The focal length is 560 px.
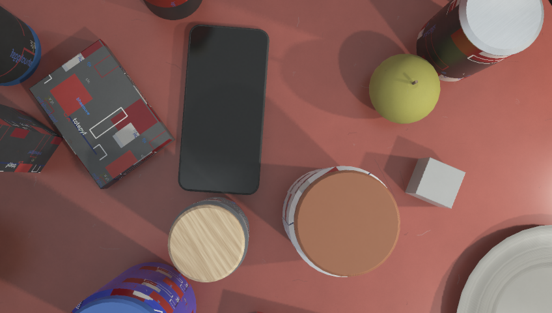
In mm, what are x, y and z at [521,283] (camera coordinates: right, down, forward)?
(234, 121, 538)

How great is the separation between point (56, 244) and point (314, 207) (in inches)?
10.41

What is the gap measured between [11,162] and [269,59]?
9.64 inches

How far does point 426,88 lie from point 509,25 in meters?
0.087

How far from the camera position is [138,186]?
531 mm

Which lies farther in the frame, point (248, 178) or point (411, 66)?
point (248, 178)

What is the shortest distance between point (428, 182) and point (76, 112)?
0.323 m

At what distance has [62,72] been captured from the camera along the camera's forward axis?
1.670 ft

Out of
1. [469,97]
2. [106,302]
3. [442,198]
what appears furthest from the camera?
[469,97]

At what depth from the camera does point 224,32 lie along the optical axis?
20.96 inches

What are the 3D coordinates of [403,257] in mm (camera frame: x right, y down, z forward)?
(122, 96, 538)

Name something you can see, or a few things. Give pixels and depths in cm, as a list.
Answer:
- box (101, 114): 50.9 cm
- phone (223, 109): 52.9 cm
- can (478, 34): 42.5 cm
- jar (341, 220): 40.8 cm

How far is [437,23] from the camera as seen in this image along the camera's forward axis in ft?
1.582

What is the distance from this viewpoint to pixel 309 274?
1.753ft

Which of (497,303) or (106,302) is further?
(497,303)

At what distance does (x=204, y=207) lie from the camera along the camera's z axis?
411mm

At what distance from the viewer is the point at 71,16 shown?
53.5cm

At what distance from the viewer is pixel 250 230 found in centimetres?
53.4
